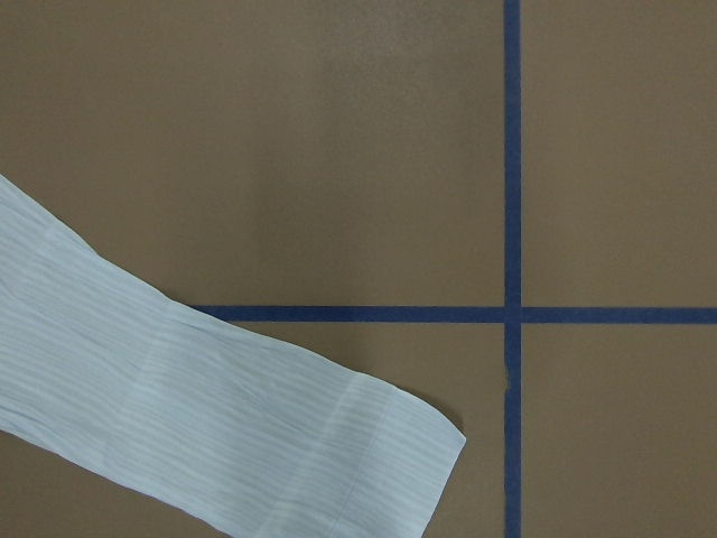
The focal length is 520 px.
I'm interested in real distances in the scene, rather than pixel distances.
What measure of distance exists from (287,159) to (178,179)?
0.232 feet

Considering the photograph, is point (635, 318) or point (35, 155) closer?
point (635, 318)

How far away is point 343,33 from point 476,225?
0.483ft

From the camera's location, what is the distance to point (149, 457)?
0.324 m

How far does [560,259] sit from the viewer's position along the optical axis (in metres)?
0.314

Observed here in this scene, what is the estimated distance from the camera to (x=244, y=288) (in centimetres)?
32.6

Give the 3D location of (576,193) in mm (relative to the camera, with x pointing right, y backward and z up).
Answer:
(132, -315, 45)

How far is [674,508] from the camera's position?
307 mm

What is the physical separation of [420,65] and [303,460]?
254mm

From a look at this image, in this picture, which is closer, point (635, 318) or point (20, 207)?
point (635, 318)

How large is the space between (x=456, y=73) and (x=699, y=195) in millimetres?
164

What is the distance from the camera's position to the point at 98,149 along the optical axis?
333mm

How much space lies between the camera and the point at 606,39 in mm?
316

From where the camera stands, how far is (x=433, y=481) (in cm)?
31.3

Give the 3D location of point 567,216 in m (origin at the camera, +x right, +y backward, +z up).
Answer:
(0.126, -0.315, 0.031)

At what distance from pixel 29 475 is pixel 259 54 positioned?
307 mm

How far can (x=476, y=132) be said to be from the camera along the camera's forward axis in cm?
32.0

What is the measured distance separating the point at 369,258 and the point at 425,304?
0.147 feet

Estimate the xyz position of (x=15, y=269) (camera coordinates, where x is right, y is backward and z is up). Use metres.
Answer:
(-0.223, -0.333, -0.001)

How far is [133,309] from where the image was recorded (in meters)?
0.328
